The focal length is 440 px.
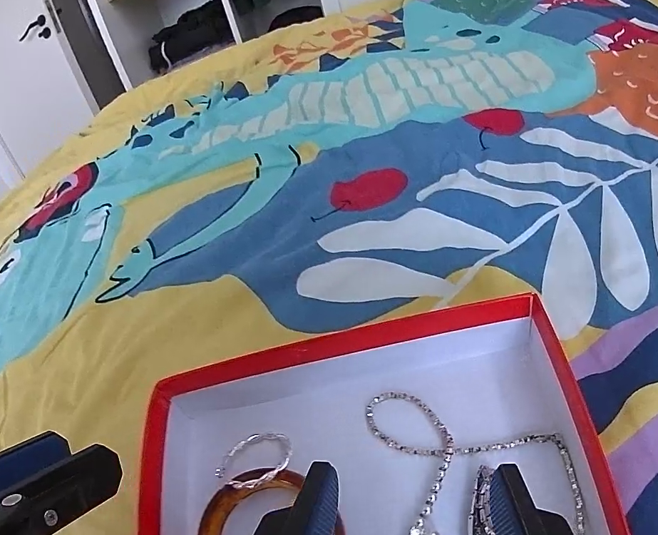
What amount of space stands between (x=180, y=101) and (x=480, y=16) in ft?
1.77

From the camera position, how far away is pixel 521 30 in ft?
1.77

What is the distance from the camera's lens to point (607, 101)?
35.2 centimetres

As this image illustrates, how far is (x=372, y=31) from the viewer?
722 millimetres

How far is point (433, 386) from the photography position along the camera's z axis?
0.686ft

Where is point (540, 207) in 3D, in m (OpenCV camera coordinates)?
(0.140, -0.046, 0.274)

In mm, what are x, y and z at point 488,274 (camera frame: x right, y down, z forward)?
(93, 3, 246)

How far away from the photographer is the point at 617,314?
196 mm

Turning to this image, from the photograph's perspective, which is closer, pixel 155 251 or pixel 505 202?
pixel 505 202

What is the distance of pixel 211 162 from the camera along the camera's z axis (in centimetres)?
48.3

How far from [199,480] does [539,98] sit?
445 millimetres

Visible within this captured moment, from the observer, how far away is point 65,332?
0.35 m

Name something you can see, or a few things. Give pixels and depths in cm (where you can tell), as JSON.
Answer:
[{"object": "silver chain necklace", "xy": [440, 469]}, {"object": "red box", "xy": [568, 376], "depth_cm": 15.7}, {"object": "watch", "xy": [482, 533]}, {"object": "amber bangle", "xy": [222, 511]}, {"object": "twisted silver ring", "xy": [254, 451]}]

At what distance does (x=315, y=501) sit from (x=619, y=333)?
7.14 inches

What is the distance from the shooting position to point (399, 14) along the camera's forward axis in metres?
0.76

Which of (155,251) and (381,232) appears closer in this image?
(381,232)

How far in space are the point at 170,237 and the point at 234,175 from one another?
0.298 feet
